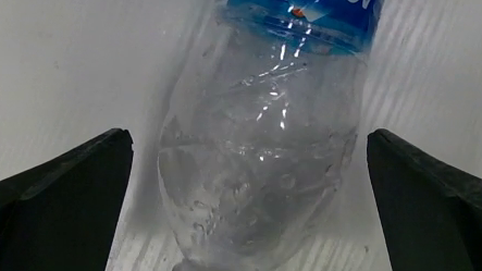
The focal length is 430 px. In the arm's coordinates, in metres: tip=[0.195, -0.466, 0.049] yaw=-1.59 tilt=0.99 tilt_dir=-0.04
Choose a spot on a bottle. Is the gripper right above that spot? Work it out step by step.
Bottle: pixel (257, 143)
Going straight down, the gripper lands at: (249, 135)
Error right in the picture ≈ 0.003 m
Error up in the picture ≈ -0.003 m
Picture right, in the arm's axes = (cos(yaw), sin(yaw)) = (cos(-1.59), sin(-1.59)) = (-0.019, -1.000)
Picture up, in the arm's axes = (-sin(yaw), cos(yaw)) = (1.000, -0.019)
Move = error right × picture right + error up × picture up = 0.003 × (-0.019, -1.000) + (-0.003) × (1.000, -0.019) = (-0.003, -0.003) m
Target = tip + move = (0.195, -0.466) + (-0.003, -0.003) = (0.192, -0.469) m
Length of the move = √((-0.003)² + (-0.003)²) = 0.004 m
Lined up (within 0.02 m)? 0.004 < 0.02, so yes
